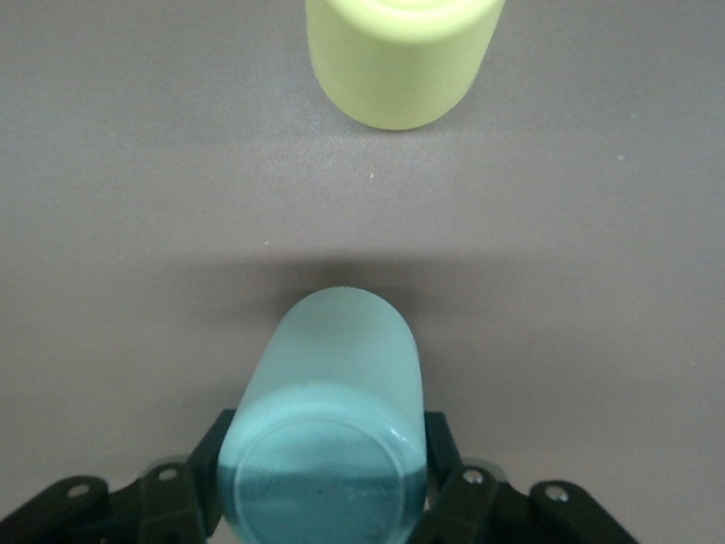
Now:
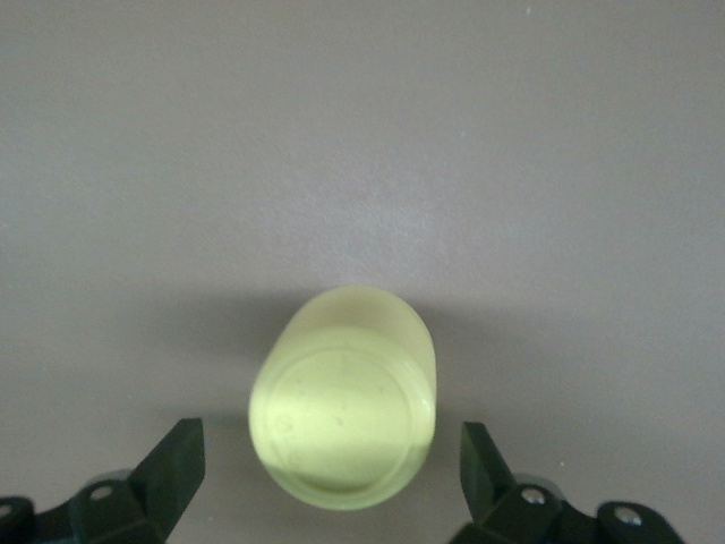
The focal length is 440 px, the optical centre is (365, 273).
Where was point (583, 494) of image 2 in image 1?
[655, 145]
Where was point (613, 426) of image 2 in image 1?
[682, 62]
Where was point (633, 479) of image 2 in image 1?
[708, 119]
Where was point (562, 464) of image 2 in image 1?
[629, 115]
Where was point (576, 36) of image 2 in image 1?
out of view
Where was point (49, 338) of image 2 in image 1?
[42, 75]
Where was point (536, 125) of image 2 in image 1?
out of view
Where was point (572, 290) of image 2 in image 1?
out of view
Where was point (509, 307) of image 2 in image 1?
out of view
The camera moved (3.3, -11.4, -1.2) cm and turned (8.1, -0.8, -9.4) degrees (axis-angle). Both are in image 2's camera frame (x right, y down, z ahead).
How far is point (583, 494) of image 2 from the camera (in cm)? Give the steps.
Same point in image 1: (655, 145)
Lens distortion: small
With the camera's turn undone = (655, 145) rotated by (-8.1, 0.8, 9.4) degrees = (669, 257)
Disparity in y = 257 − 494 = -237 px
Pixels from centre = 257 − 273 = -16 px
Depth = (focal length × move down − pixels from centre × move ahead) ÷ disparity = (440 × (-11.4) − (-16) × (-1.2)) ÷ (-237) = (-5016 − 19.2) ÷ (-237) = -5035.2 ÷ (-237) = 21.2 cm
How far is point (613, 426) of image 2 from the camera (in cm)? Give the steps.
Same point in image 1: (682, 62)
Lens distortion: small
With the camera's turn undone = (682, 62) rotated by (-8.1, 0.8, 9.4) degrees = (700, 184)
Disparity in y = 184 − 426 = -242 px
Pixels from centre = 184 − 273 = -89 px
Depth = (focal length × move down − pixels from centre × move ahead) ÷ disparity = (440 × (-11.4) − (-89) × (-1.2)) ÷ (-242) = (-5016 − 106.8) ÷ (-242) = -5122.8 ÷ (-242) = 21.2 cm
